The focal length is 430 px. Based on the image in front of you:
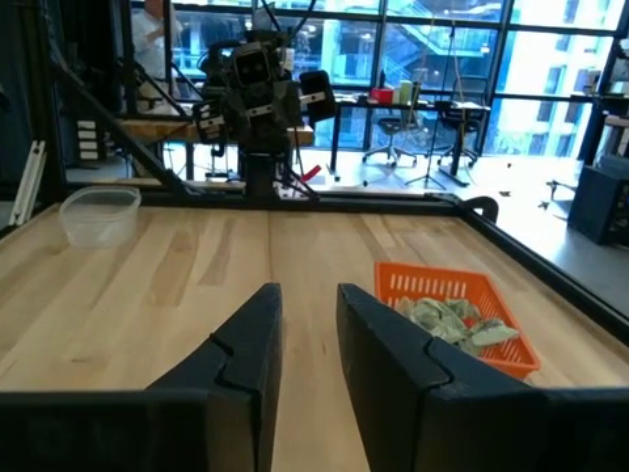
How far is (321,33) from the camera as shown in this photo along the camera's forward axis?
401.9 cm

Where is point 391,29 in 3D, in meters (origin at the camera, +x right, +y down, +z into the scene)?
(0.716, -1.948, 4.083)

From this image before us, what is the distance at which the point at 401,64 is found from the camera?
418.9cm

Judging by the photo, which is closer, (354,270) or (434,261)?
(354,270)

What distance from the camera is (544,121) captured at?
4.525m

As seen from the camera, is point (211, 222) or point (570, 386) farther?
point (211, 222)

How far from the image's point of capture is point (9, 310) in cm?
39.8

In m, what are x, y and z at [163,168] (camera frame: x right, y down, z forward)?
(-0.264, -0.118, 0.724)

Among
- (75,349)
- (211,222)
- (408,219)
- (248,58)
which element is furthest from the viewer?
(408,219)

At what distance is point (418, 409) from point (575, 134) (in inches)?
210.84

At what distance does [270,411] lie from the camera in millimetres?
80

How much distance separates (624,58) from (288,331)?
4178mm

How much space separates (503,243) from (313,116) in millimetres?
346

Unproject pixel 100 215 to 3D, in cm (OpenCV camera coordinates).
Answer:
(-32.1, -3.1, 61.4)

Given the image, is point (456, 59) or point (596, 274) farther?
point (456, 59)

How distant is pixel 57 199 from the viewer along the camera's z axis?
70.1 centimetres

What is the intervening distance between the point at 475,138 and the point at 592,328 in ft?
14.201

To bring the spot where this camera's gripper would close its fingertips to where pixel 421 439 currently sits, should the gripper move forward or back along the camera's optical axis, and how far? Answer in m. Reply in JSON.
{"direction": "back", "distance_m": 0.047}

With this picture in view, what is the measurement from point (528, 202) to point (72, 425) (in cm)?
446.2

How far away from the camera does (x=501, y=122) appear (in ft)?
14.720

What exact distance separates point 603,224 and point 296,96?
11.317 feet

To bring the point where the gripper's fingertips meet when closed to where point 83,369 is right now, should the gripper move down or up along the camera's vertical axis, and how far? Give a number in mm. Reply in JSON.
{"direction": "down", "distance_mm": 91}

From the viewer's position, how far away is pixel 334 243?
63.5 centimetres

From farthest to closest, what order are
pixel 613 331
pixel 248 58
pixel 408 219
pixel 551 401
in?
pixel 408 219 > pixel 248 58 > pixel 613 331 > pixel 551 401

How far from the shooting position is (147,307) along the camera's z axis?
429mm

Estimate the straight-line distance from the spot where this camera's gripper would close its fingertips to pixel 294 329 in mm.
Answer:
320

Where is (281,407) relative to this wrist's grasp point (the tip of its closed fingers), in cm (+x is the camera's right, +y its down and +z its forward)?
(-2.7, 11.2, 21.4)
